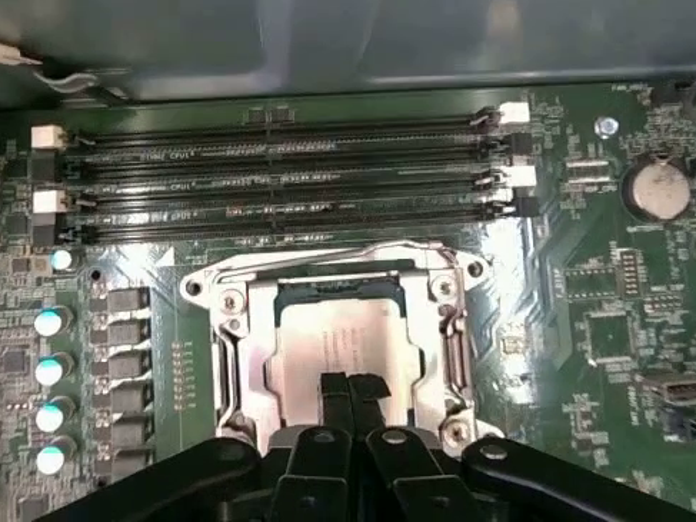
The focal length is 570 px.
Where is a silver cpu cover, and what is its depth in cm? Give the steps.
Pixel: (275, 346)
Edges: (215, 362), (469, 345)
Apparent size = sqrt((469 - 215)^2 + (362 - 345)^2) = 255 px
Real size: about 8.2 cm
Depth = focal length * real size / apparent size = 570 * 8.2 / 255 = 18.3 cm
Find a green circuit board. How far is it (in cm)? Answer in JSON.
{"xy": [605, 299], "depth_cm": 19.3}
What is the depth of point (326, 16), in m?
0.137
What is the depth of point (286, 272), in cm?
18.6
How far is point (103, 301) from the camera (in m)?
0.184
